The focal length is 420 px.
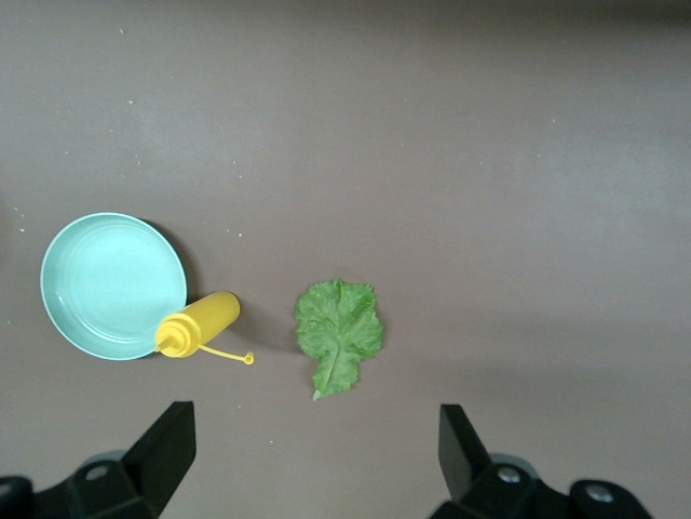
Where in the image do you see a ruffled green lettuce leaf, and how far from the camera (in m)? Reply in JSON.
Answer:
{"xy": [338, 330], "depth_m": 0.557}

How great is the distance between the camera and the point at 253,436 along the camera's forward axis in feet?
1.946

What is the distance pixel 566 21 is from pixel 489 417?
1.708 ft

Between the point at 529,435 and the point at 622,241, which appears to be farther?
the point at 529,435

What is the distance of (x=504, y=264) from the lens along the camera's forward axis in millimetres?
547

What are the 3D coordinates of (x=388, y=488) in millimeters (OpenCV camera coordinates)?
(57, 323, 592)

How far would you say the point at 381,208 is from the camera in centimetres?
54.6

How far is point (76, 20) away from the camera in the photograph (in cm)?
53.6

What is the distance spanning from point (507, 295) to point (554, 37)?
1.077ft

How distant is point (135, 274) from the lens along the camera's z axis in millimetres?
566

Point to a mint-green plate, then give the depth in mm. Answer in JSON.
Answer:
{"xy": [114, 283], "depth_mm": 570}

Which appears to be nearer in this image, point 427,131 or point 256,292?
point 427,131

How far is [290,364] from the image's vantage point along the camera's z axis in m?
0.578

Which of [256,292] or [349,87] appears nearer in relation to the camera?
[349,87]

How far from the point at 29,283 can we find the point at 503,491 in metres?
0.686

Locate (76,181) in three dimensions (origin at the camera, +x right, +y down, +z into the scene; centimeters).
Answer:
(-36.9, -10.9, 56.1)

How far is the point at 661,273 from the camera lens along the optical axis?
1.770 ft

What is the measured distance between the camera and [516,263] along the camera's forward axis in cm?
54.7

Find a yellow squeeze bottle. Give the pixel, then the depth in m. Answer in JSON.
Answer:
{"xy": [198, 322], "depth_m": 0.444}

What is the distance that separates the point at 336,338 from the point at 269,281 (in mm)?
118
